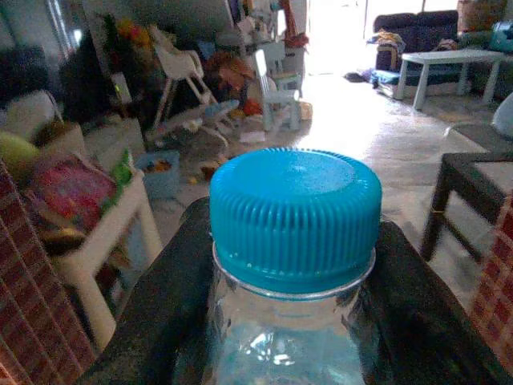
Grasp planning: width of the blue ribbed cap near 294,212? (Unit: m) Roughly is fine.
0.03 metres.
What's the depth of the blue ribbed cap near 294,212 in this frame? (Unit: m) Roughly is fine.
0.06 metres.
